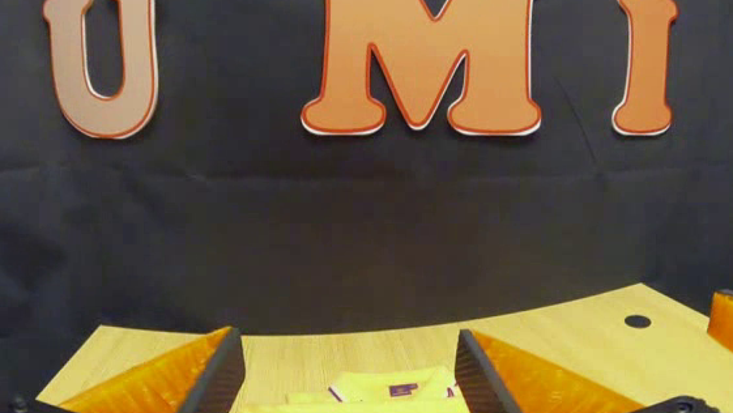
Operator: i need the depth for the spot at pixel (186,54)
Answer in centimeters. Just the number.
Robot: 55.4
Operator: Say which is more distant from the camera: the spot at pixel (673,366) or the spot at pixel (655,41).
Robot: spot at pixel (655,41)
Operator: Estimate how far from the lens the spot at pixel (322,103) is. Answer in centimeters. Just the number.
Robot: 58.8
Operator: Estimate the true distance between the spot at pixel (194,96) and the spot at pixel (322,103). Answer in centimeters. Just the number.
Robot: 19.9
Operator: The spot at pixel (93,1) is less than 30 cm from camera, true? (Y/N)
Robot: N
